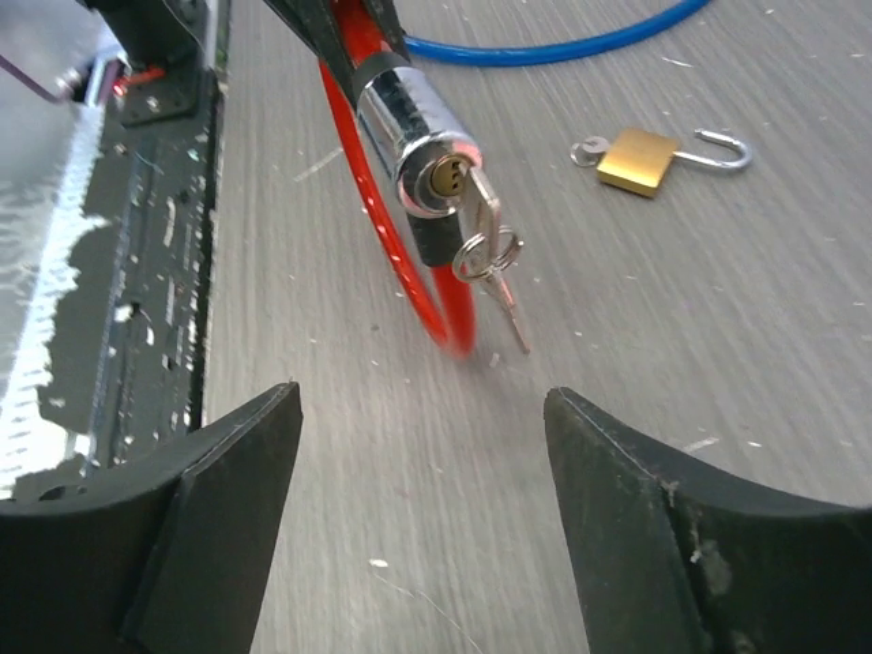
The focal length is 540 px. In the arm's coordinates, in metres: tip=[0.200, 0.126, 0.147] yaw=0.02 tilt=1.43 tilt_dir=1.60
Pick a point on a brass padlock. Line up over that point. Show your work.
Brass padlock: at (631, 164)
Going straight down, the gripper lands at: (453, 514)
Error right in the picture ≈ 0.124 m
Error up in the picture ≈ 0.213 m
Picture right, in the arm's axes = (cos(yaw), sin(yaw)) = (cos(0.02), sin(0.02)) = (1.000, 0.020)
Picture up, in the arm's axes = (-sin(yaw), cos(yaw)) = (-0.020, 1.000)
Move = error right · picture right + error up · picture up = 0.124 · (1.000, 0.020) + 0.213 · (-0.020, 1.000) = (0.120, 0.215) m
Goal = tip + move = (0.200, 0.126) + (0.120, 0.215) = (0.320, 0.341) m
Length of the move = √(0.120² + 0.215²) = 0.246 m
Lined up to begin with (within 0.02 m)? 0.246 ≥ 0.02, so no
